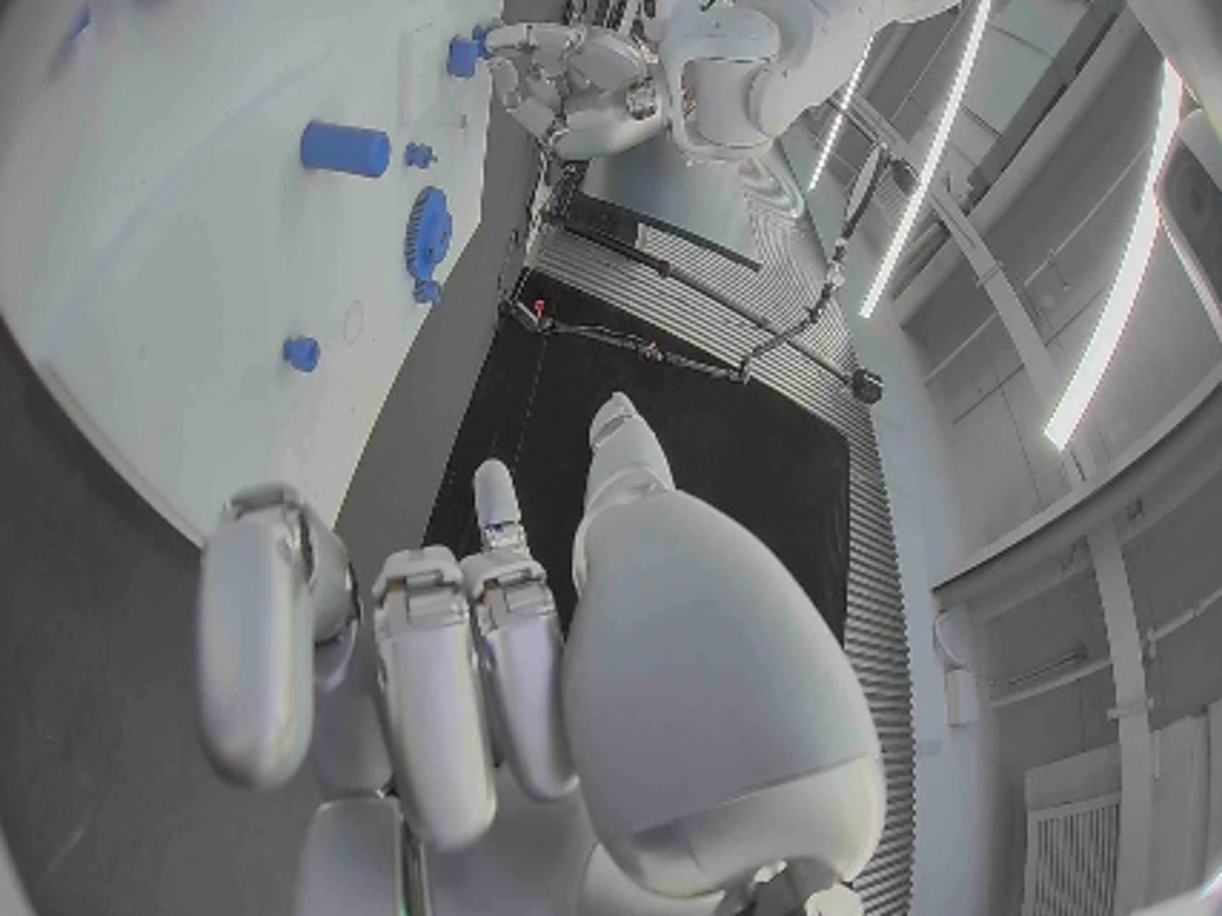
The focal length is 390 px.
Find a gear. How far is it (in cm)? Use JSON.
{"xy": [422, 236], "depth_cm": 24.3}
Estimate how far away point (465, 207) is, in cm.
34.4
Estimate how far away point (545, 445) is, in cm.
97.3
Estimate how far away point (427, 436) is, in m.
0.461
